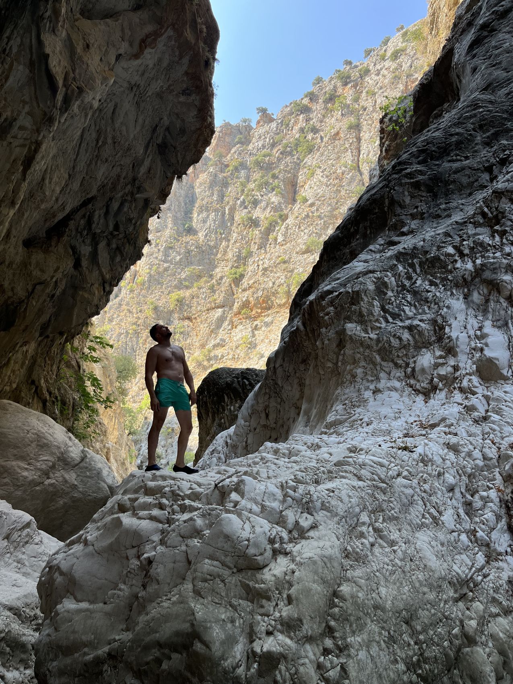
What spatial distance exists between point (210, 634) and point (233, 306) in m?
44.1

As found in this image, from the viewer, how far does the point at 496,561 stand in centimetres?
201

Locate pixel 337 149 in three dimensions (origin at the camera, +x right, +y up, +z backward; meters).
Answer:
(7.93, 18.82, -46.59)

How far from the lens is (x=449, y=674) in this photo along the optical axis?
166cm

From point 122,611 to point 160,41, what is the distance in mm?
6932

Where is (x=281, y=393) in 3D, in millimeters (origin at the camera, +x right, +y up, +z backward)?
(267, -541, -5039)

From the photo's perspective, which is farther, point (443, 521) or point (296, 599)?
point (443, 521)

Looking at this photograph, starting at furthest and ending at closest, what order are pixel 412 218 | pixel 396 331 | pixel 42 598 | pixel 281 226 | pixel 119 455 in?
pixel 281 226 → pixel 119 455 → pixel 412 218 → pixel 396 331 → pixel 42 598

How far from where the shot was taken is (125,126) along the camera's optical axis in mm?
7371

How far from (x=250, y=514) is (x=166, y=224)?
2199 inches

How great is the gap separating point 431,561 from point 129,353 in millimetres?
48795

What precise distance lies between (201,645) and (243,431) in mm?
4137

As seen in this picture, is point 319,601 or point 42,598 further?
point 42,598

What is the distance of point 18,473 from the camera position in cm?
580

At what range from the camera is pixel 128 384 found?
46.2 meters

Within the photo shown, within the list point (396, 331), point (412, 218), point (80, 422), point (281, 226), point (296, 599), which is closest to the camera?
point (296, 599)

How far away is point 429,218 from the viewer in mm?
4367

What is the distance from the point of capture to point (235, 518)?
1782 mm

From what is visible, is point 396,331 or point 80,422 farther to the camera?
point 80,422

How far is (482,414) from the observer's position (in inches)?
105

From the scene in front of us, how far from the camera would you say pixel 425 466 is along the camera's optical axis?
232cm

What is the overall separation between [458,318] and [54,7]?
4212mm

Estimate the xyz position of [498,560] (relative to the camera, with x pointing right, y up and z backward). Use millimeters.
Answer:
(1018, -919, -2012)
